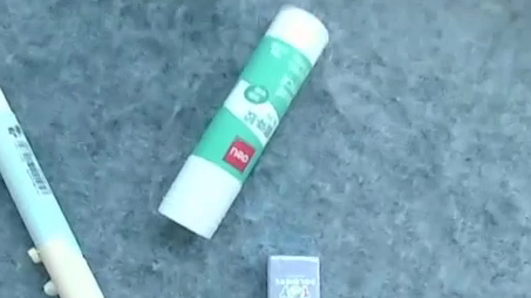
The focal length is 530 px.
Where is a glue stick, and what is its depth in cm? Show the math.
Pixel: (212, 176)
Edges: (183, 225), (310, 13)
Apparent size = sqrt((310 - 183)**2 + (225 - 13)**2) = 247 px
True size ~ 8.1 cm
Depth = focal length * true size / apparent size = 530 * 8.1 / 247 = 17.4 cm
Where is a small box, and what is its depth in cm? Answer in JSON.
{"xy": [293, 275], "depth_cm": 16.6}
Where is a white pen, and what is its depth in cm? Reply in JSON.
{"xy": [55, 249], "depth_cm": 17.1}
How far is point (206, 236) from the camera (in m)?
0.169
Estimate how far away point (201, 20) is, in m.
0.190
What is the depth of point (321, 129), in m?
0.186
